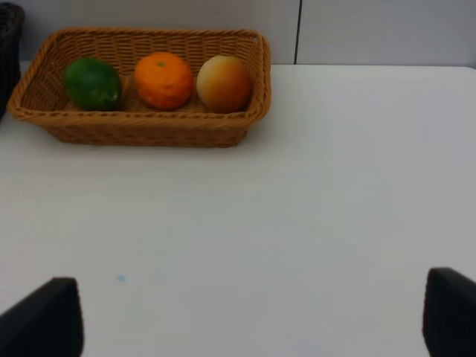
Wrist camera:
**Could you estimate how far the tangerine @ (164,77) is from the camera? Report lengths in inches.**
22 inches

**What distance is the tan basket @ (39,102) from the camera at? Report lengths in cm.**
55 centimetres

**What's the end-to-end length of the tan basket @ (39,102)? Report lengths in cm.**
30 centimetres

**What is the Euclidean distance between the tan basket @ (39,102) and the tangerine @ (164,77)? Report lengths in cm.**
16 centimetres

